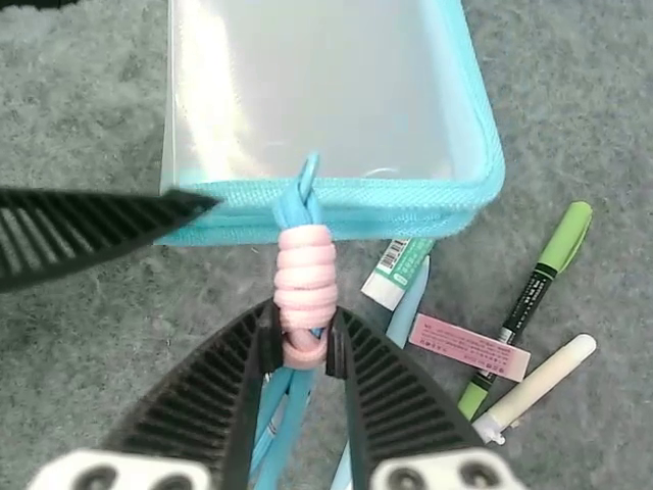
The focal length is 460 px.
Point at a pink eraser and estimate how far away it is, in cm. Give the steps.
Position in the image: (469, 348)
Endpoints: (413, 328), (526, 368)
Apparent span = sqrt((526 - 413)^2 + (368 - 328)^2) = 120 px
Actual span: about 5.9 cm
Depth = focal length * actual span / apparent span = 460 * 5.9 / 120 = 22.6 cm
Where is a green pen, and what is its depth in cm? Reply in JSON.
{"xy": [531, 291], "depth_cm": 25.0}
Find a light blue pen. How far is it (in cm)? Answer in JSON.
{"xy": [403, 296], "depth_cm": 23.8}
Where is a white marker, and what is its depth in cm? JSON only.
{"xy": [536, 392], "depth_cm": 24.9}
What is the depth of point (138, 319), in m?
0.229
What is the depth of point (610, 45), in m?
0.270
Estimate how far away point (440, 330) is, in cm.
23.5
